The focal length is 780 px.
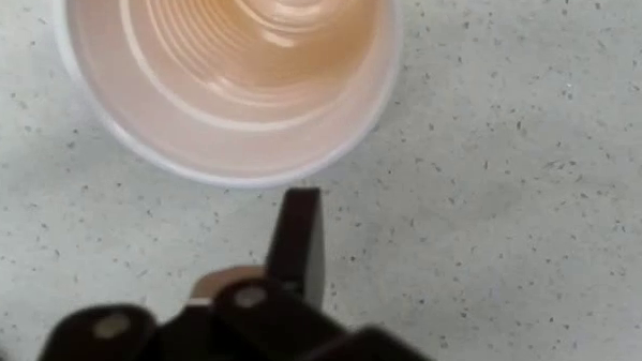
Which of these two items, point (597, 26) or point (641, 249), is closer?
point (597, 26)

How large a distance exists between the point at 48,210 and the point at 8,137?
0.125ft

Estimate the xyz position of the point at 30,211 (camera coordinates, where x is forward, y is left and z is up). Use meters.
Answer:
(0.376, 0.133, -0.014)

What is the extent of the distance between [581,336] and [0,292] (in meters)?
0.280

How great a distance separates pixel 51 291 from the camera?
0.393 meters

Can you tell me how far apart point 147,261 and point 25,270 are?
2.35 inches

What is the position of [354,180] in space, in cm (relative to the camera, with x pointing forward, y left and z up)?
(35.1, -1.5, 0.0)

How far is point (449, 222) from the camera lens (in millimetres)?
354

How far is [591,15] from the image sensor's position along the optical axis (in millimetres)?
308

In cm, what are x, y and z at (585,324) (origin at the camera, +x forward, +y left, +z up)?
(36.9, -12.6, -6.8)

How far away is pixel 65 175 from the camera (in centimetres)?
36.6

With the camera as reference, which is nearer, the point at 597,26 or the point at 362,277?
the point at 597,26

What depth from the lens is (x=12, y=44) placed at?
0.342 meters

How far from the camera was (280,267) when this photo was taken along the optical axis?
5.09 inches

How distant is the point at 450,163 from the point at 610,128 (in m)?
0.070

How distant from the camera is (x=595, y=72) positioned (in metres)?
0.318

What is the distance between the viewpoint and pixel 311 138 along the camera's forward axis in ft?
0.756

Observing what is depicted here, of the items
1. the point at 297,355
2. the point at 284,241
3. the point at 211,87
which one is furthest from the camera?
the point at 211,87

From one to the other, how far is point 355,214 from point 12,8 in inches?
6.72

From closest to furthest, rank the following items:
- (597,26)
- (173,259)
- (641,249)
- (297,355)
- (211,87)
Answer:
(297,355) → (211,87) → (597,26) → (641,249) → (173,259)

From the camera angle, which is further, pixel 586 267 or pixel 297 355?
pixel 586 267

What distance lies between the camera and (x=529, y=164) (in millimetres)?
338

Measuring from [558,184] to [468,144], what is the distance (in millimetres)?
45
